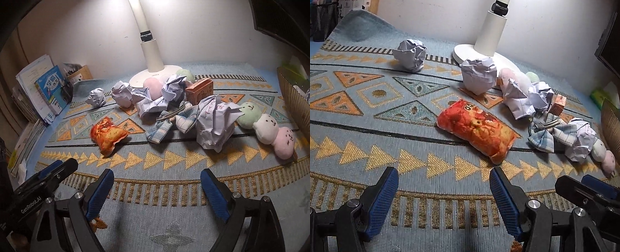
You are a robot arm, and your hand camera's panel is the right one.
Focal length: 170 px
The z-distance from the camera to the orange snack bag @ <476, 131> is 17.2 cm.
Along the camera's viewing axis, pixel <328, 91> is 16.3 cm out.
Between the white desk lamp @ <489, 34> and the patterned mat @ <339, 134>, the one closer to the camera is the patterned mat.
Depth-wise, of pixel <537, 131> and pixel <527, 212>, the nearer is pixel <527, 212>.
The z-distance from the camera to pixel <531, 96> is 25.3 cm.
The image puts pixel <402, 178> at a depth of 13.0 cm.
The estimated depth of pixel <532, 108> from the camera is 22.8 cm.
Along the camera's viewing axis, pixel <577, 106> is 40.7 cm out.
